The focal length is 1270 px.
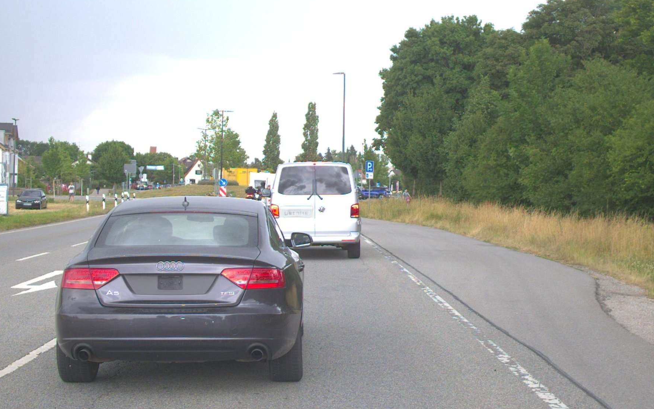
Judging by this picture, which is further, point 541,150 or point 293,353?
point 541,150

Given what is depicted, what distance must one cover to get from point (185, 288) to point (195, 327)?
0.33 meters

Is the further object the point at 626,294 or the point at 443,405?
the point at 626,294

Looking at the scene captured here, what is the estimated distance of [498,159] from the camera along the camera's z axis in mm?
54432

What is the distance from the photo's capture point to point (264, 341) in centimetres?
857

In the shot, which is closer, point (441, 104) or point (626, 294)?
point (626, 294)

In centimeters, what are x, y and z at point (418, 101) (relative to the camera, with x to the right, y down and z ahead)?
(573, -643, 7981)

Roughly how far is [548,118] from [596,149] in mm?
8933

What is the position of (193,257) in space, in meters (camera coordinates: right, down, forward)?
(-0.91, 0.36, 8.68)

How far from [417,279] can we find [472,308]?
468 cm

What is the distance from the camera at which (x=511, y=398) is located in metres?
9.15

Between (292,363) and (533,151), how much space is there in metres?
44.5

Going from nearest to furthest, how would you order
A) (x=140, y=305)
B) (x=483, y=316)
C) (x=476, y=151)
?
(x=140, y=305), (x=483, y=316), (x=476, y=151)

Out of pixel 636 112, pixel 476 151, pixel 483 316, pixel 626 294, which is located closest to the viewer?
pixel 483 316

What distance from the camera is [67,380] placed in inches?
372

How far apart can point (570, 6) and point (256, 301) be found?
2658 inches

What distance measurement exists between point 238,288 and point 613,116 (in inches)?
1426

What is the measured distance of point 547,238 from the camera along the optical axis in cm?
3405

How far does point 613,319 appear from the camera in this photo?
586 inches

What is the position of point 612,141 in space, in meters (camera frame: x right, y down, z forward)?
(9.58, -2.11, 42.59)

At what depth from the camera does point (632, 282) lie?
884 inches

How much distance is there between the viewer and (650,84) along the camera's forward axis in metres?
48.5

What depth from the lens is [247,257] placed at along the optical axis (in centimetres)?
874
